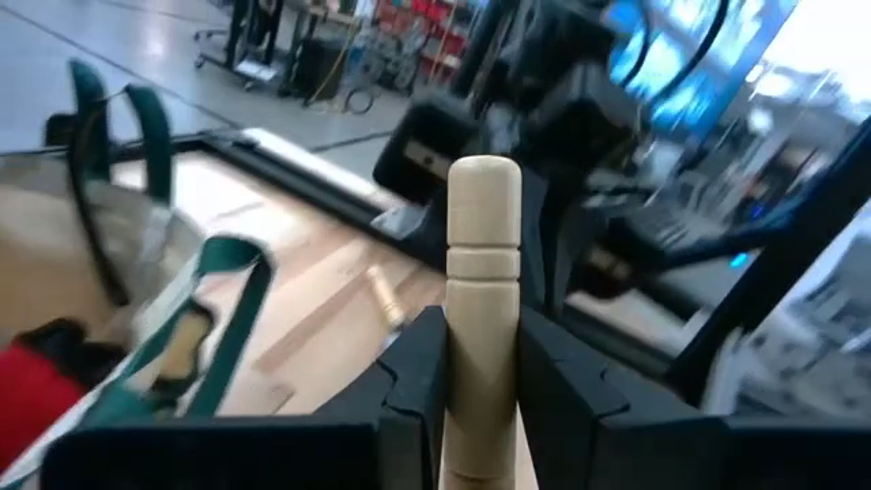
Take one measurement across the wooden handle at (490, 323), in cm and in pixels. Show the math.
Physical span ≈ 1.5 cm
Edges: (449, 322), (516, 324)
Span in the image = √((516 - 449)² + (324 - 322)²) = 67 px
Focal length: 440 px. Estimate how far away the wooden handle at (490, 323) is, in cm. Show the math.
Distance = focal length · physical span / span in the image = 440 · 1.5 / 67 = 9.9 cm
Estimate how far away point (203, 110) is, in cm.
305.7
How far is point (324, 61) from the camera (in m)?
4.228
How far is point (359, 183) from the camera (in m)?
0.725
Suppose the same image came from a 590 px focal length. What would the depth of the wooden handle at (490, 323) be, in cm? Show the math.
Distance = focal length · physical span / span in the image = 590 · 1.5 / 67 = 13.2 cm
